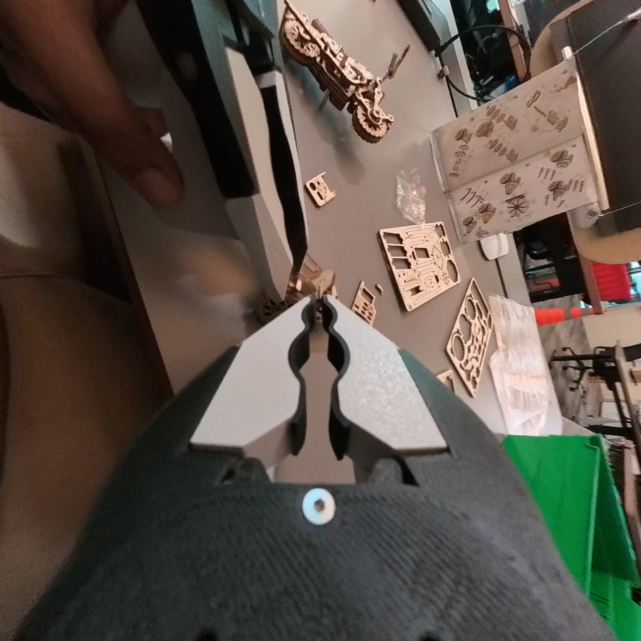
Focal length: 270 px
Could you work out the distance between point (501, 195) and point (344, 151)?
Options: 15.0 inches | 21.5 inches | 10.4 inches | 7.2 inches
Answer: 10.4 inches
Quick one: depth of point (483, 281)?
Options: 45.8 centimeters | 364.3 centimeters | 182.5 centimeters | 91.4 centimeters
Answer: 45.8 centimeters
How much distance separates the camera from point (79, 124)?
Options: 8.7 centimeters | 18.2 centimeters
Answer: 8.7 centimeters
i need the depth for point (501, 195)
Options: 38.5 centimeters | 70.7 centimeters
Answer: 38.5 centimeters
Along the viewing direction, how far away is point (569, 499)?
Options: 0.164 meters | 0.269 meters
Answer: 0.269 meters
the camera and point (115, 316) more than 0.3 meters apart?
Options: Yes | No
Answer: No
